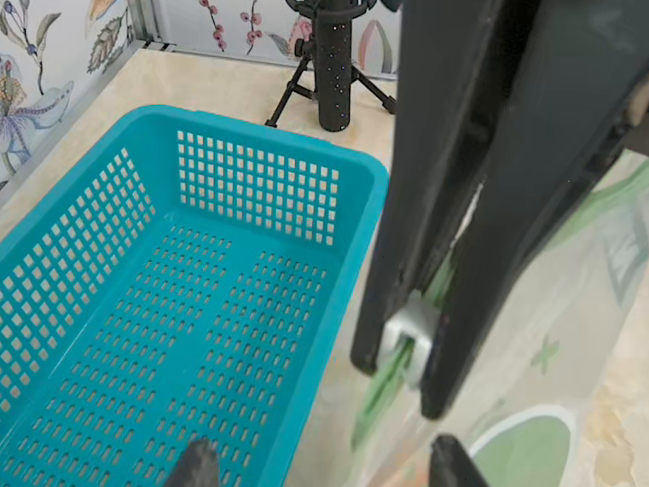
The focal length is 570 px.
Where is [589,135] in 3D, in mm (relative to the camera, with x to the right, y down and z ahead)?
(40, -16, 86)

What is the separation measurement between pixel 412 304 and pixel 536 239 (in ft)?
0.08

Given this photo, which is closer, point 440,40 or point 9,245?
point 440,40

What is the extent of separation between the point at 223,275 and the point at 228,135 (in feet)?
0.40

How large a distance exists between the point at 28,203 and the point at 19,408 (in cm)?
23.2

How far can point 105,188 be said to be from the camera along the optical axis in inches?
20.19

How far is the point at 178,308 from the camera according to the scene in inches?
20.56

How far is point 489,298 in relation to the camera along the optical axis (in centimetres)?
9.3

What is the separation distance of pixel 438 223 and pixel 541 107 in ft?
0.08

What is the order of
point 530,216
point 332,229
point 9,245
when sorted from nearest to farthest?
1. point 530,216
2. point 9,245
3. point 332,229

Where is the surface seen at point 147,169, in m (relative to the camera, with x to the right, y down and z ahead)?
(-0.171, -0.070, 0.552)

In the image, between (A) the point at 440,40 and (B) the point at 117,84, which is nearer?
(A) the point at 440,40

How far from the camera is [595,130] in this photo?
0.09 metres

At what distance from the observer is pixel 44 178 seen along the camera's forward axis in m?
0.64

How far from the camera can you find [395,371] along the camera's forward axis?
0.338ft

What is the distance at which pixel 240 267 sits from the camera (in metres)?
0.55

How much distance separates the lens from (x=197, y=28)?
0.86m

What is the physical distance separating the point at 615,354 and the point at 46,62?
674 mm

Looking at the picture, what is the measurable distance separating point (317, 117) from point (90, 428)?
401 millimetres

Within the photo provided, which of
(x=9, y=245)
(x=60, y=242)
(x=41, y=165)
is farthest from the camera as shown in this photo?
(x=41, y=165)

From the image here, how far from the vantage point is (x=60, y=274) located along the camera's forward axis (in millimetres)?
483

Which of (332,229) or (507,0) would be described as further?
(332,229)

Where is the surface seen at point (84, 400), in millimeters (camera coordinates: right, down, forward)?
(-187, 110, 473)
